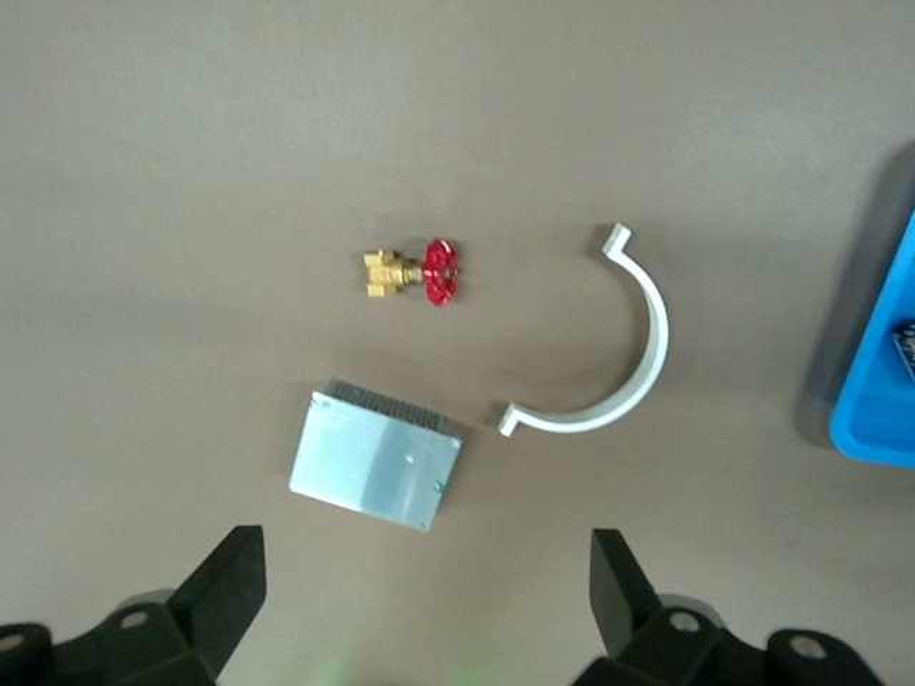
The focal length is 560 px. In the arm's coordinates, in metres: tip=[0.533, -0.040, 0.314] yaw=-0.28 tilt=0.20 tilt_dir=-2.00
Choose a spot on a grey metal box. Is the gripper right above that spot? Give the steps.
Grey metal box: pixel (376, 462)
Spot straight below the gripper: (460, 317)
Offset right in the image: about -0.073 m
Offset up in the image: about -0.119 m
Image right, in the arm's axes = (cos(yaw), sin(yaw)) = (cos(-0.28), sin(-0.28)) = (0.961, -0.276)
Image up, in the arm's axes = (-sin(yaw), cos(yaw)) = (0.276, 0.961)
Move = offset right * image right + offset up * image up = -0.073 * (0.961, -0.276) + (-0.119) * (0.276, 0.961) = (-0.103, -0.094) m
New position = tip + move = (0.533, -0.040) + (-0.103, -0.094) = (0.430, -0.134) m
Length of the move = sqrt((-0.103)^2 + (-0.094)^2) = 0.139 m
Lined up (within 0.02 m)? 0.139 >= 0.02, so no
